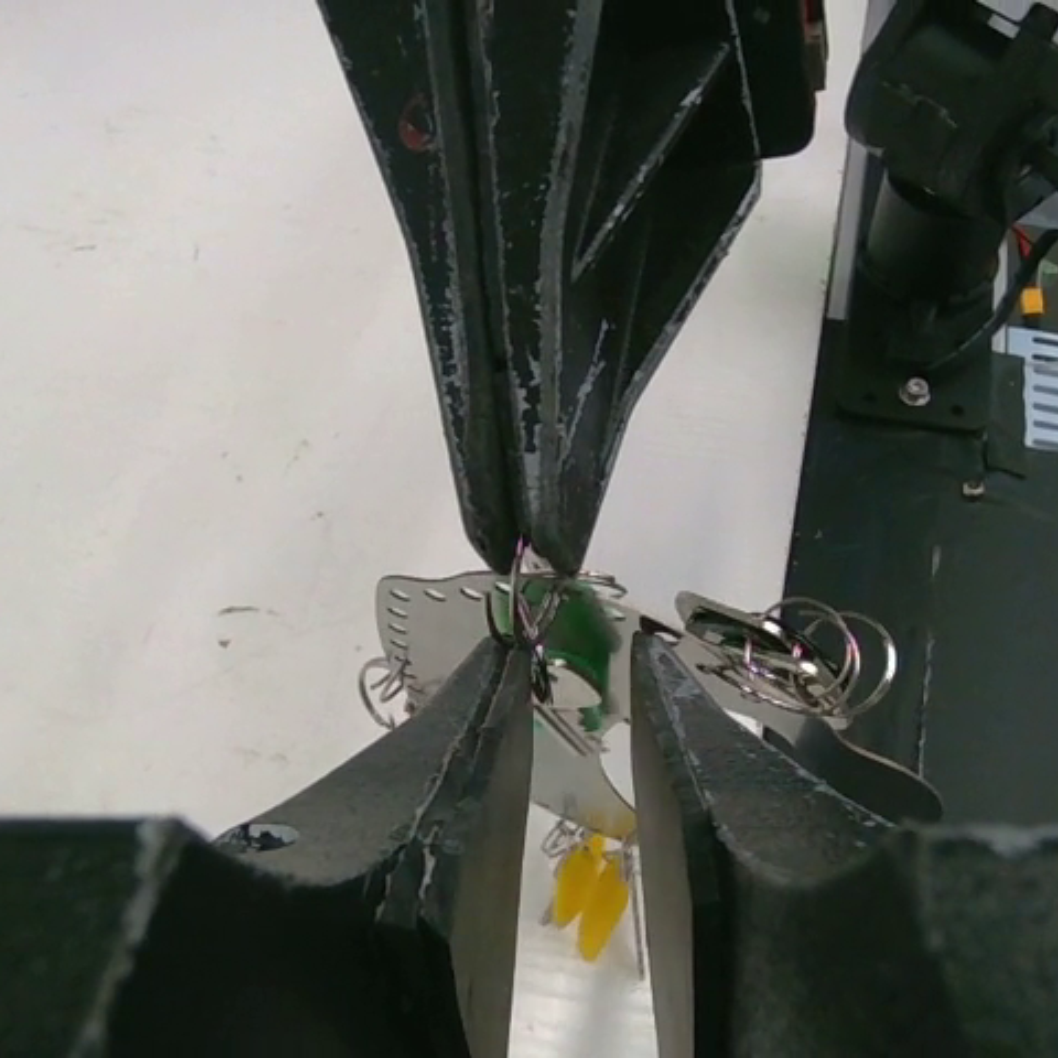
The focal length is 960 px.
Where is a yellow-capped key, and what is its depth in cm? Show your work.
Pixel: (605, 909)
Edge pixels: (580, 954), (623, 869)
Apparent span = √((623 − 580)² + (954 − 869)²) = 95 px
Physical span ≈ 3.4 cm
Distance = focal length × physical span / apparent span = 960 × 3.4 / 95 = 34.4 cm
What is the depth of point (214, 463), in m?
0.460
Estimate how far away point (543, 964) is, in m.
0.345
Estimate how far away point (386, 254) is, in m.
0.519
